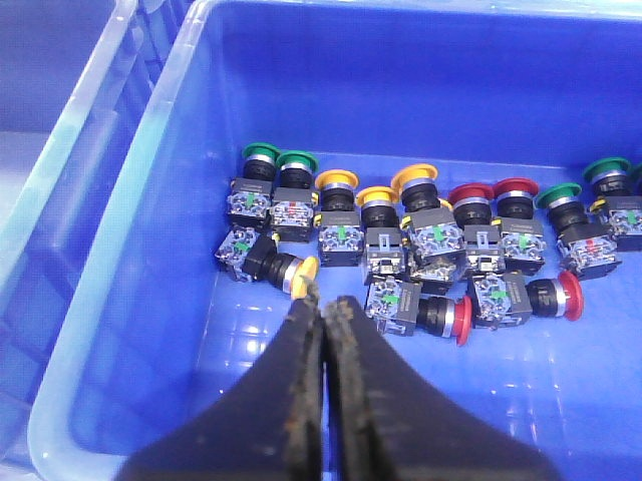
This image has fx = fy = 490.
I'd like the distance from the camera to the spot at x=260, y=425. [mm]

about 63 mm

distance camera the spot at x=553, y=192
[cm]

about 41.9 cm

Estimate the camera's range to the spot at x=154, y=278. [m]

about 0.280 m

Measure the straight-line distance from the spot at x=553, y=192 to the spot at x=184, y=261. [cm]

about 30.6 cm

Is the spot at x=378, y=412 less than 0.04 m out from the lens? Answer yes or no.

no

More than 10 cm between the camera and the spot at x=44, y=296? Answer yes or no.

yes

